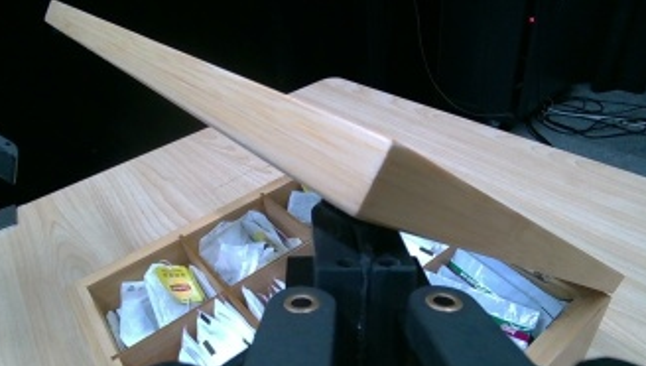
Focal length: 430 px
depth of pixel <73, 280>
[cm]
38.0 centimeters
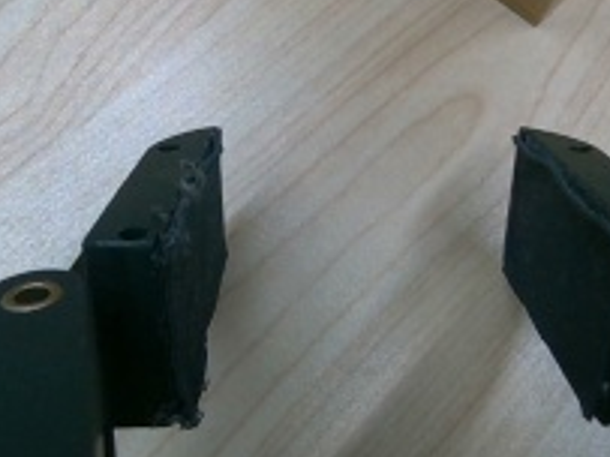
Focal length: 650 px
depth of pixel <305, 13>
[cm]
12.3 centimeters
